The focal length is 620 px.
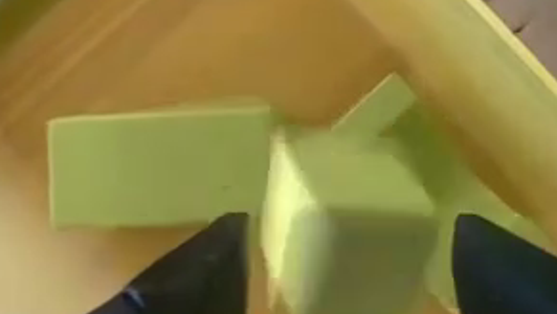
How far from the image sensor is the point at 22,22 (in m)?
0.193

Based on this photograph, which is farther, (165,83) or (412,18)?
(165,83)

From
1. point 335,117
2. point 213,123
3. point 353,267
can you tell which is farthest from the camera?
point 335,117

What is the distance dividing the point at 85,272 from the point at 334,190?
0.357 ft

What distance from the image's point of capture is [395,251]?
107mm

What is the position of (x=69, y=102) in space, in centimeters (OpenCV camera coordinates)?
(-6.4, -1.7, 19.4)

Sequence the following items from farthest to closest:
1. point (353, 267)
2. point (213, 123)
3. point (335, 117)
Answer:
point (335, 117) > point (213, 123) > point (353, 267)

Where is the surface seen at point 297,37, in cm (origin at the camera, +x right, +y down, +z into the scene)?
(0.6, -3.6, 18.4)

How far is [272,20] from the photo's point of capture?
18.5cm

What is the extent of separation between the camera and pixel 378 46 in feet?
0.591

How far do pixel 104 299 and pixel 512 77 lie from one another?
0.133 metres

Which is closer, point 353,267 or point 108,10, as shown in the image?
point 353,267

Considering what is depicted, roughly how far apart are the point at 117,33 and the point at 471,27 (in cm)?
11.3

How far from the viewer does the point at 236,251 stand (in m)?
0.090

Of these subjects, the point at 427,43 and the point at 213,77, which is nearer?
the point at 427,43

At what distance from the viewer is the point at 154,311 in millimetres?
70

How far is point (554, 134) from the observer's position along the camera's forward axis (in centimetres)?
12.5

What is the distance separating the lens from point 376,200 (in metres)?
0.108

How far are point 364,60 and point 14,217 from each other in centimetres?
11.4

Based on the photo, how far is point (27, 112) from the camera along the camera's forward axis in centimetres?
19.6

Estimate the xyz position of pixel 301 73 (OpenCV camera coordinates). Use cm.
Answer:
(0.7, -2.5, 18.4)

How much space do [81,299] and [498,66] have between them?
13.6cm
